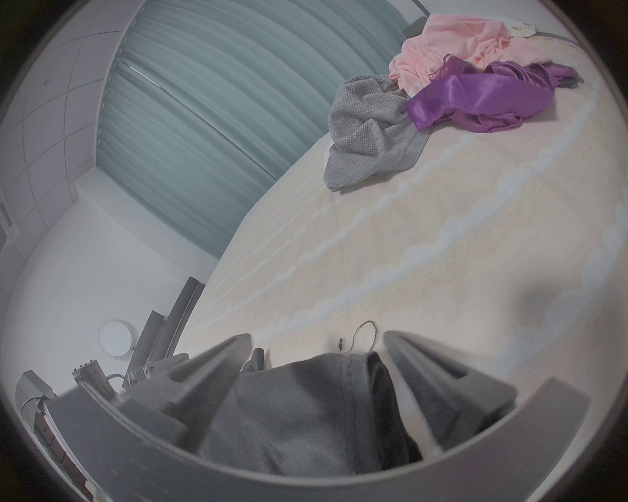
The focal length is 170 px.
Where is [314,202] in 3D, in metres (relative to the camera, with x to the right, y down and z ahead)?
(0.002, -0.090, 0.302)

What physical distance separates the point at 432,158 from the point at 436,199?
63 millimetres

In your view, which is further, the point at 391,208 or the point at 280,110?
the point at 280,110

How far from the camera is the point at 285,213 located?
41.5 centimetres

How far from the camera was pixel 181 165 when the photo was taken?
136.4 centimetres

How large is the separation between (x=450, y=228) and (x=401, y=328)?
0.237 ft

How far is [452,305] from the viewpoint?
0.234 ft

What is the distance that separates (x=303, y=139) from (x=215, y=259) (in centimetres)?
208.0

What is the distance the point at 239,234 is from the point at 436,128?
1015 mm

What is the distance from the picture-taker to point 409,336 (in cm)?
7.9

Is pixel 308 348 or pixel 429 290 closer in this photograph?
pixel 429 290

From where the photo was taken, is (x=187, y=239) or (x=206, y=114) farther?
(x=187, y=239)

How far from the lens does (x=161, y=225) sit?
6.156ft

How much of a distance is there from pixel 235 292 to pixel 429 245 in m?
0.376

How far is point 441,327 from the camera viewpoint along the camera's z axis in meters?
0.070

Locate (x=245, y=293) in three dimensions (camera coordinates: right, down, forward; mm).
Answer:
(-130, 80, 305)

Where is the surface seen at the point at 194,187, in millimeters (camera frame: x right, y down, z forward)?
(-1308, -704, 1562)

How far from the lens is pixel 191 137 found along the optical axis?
117.1 cm

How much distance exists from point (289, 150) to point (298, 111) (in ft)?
1.057

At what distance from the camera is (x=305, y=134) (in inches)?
46.74

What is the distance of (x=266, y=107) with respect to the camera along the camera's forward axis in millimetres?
1036

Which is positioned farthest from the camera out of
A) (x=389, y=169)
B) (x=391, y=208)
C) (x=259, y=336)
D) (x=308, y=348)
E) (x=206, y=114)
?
(x=206, y=114)

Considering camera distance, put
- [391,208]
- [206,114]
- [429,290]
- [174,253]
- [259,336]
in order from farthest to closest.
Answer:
1. [174,253]
2. [206,114]
3. [259,336]
4. [391,208]
5. [429,290]
